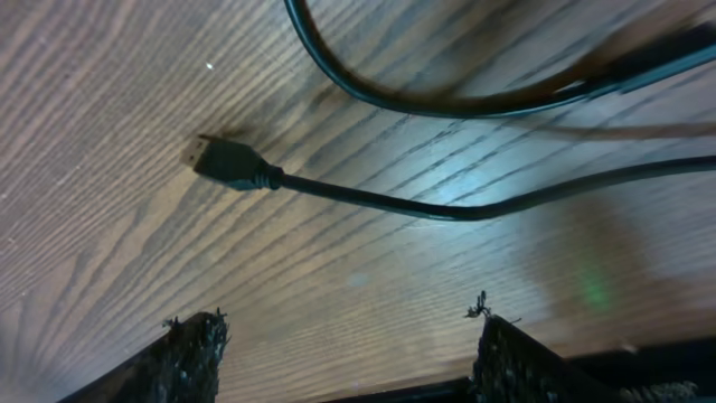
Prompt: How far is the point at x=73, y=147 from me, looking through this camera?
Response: 162 mm

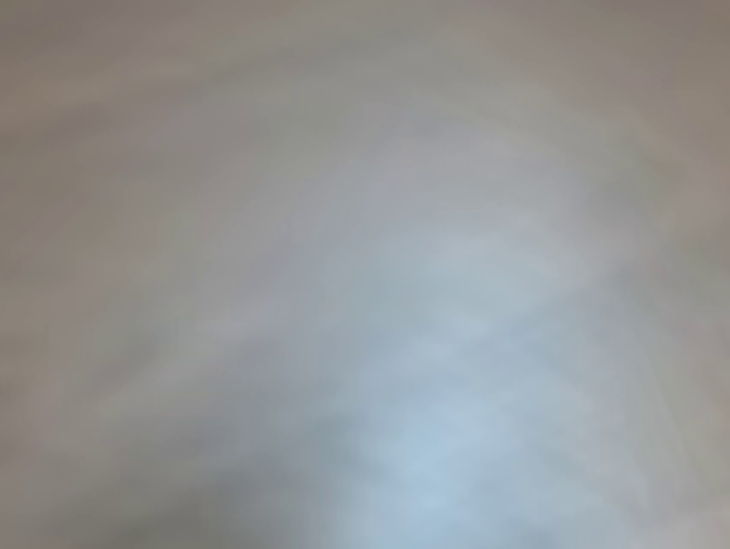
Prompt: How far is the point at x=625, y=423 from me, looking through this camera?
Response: 384 mm

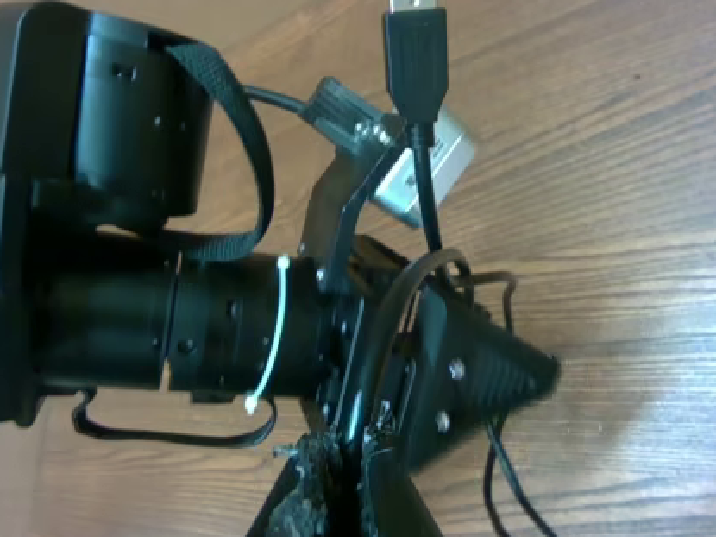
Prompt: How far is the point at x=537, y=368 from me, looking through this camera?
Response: 230 mm

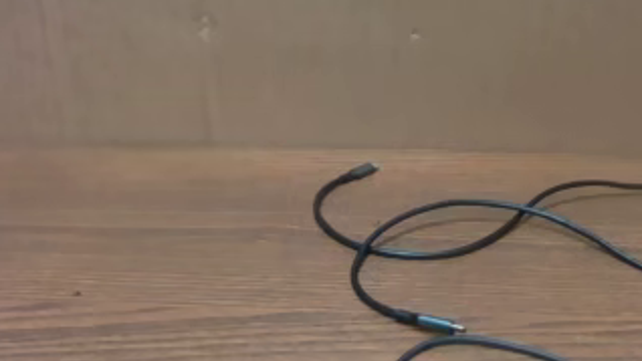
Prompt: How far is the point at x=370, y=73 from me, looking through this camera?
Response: 608 mm

